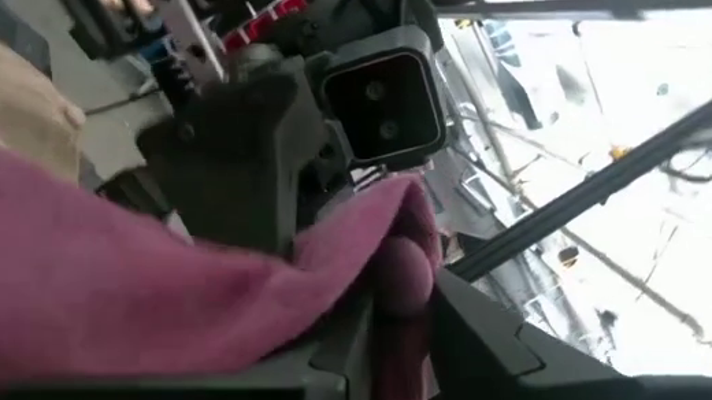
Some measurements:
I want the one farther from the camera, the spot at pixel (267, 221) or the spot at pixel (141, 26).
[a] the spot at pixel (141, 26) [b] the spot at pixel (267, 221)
a
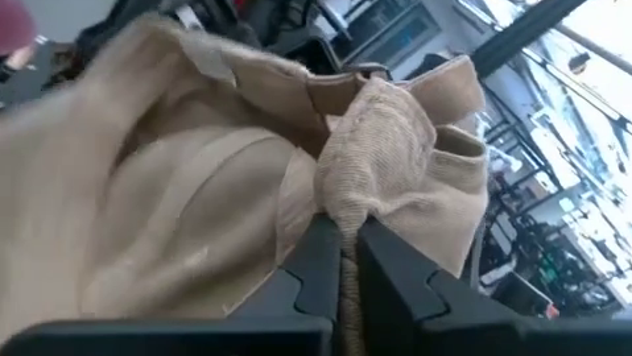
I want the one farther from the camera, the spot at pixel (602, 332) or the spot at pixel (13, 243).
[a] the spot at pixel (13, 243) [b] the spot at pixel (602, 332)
a
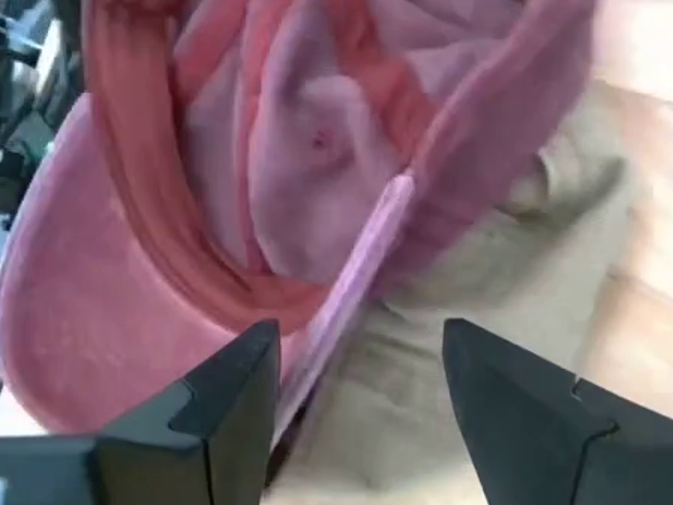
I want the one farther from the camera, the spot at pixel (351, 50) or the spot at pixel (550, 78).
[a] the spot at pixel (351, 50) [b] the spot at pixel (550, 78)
a
